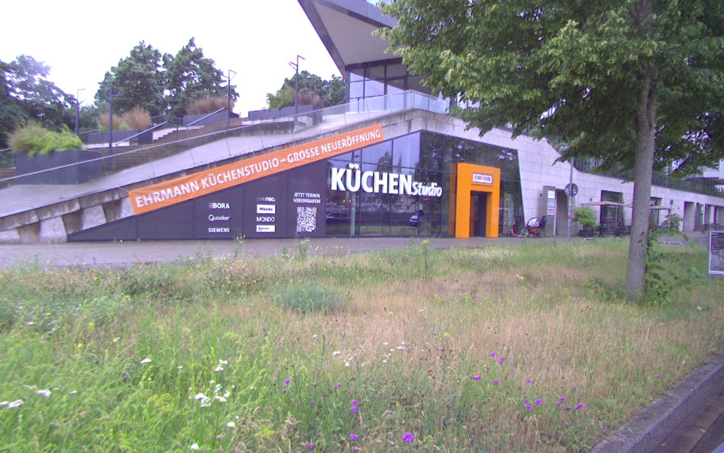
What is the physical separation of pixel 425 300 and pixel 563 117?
4028mm

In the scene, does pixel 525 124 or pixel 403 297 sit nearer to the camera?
pixel 403 297

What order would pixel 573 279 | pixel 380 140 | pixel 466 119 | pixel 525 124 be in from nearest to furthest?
pixel 525 124 → pixel 573 279 → pixel 466 119 → pixel 380 140

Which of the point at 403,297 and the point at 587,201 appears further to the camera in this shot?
the point at 587,201

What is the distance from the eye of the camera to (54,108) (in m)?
38.9

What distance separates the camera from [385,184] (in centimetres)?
2318

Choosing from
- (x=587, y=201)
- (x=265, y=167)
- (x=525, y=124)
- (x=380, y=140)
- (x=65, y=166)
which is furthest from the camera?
(x=587, y=201)

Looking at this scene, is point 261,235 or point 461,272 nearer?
point 461,272

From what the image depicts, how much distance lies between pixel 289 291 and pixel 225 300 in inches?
33.7

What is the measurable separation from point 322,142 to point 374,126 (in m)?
3.14

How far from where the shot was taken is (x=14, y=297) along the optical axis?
15.9 feet

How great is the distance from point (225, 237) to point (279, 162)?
368cm

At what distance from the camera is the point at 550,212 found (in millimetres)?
33817

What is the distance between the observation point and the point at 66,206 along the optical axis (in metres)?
14.3

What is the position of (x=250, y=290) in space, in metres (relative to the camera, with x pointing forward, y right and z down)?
(6.88, -1.61, 0.89)

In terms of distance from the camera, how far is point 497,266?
1084 cm

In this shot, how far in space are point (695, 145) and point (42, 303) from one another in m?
19.7

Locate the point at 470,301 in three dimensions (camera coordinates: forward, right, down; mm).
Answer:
(6868, 1483, 1002)

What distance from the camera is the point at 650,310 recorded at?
22.6 feet

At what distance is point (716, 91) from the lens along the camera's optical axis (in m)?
9.05

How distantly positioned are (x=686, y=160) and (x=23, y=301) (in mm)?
19725

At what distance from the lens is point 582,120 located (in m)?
8.11

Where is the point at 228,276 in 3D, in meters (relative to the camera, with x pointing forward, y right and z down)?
(7.71, -2.16, 0.77)
